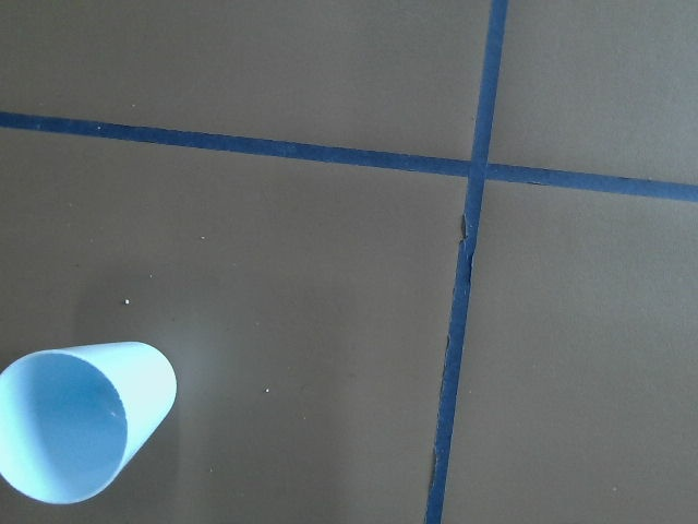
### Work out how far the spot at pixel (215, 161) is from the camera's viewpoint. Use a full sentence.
The range from the camera to the spot at pixel (215, 161) is 32.3 cm.

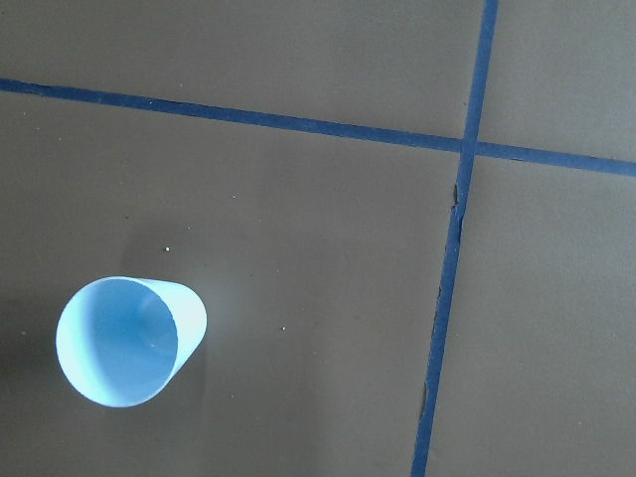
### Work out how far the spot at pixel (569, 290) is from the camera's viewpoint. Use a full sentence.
The range from the camera to the spot at pixel (569, 290) is 33.4 cm.

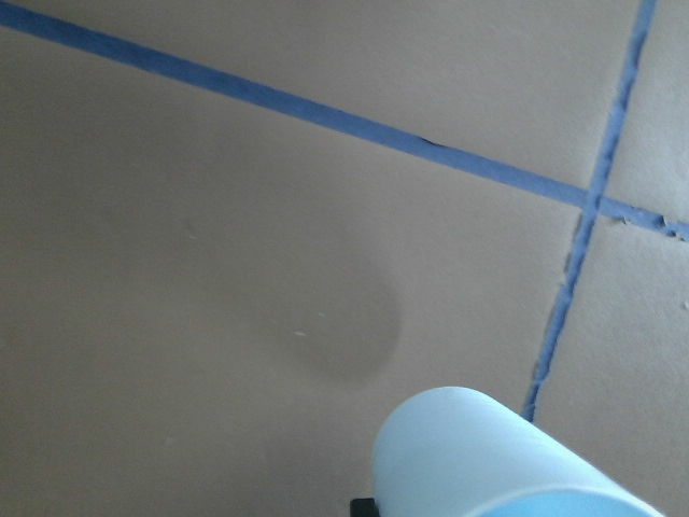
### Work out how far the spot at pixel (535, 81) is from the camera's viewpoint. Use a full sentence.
The range from the camera to the spot at pixel (535, 81) is 25.8 cm.

